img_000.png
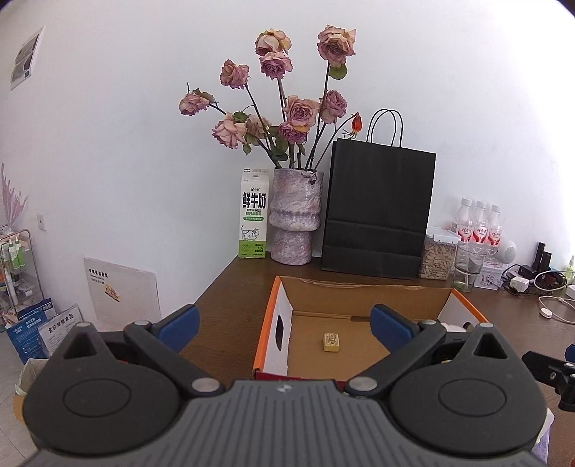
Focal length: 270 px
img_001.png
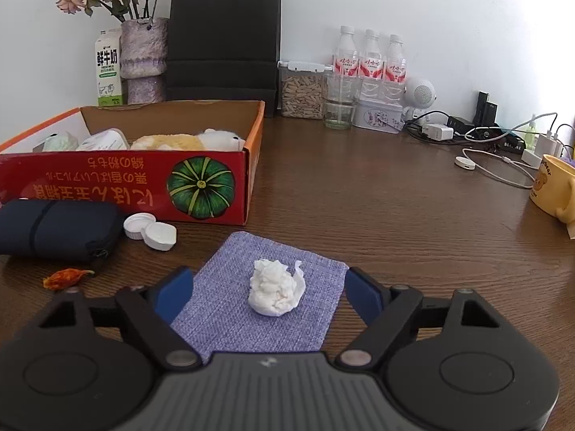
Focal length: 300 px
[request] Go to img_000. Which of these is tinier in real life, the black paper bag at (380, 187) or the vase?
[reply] the vase
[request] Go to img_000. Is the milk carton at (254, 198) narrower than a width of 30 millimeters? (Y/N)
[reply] N
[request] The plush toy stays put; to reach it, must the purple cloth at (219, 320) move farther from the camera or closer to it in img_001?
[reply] farther
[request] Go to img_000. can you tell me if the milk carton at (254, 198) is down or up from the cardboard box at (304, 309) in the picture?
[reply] up
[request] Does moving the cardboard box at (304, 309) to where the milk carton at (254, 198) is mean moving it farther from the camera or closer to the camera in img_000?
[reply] farther
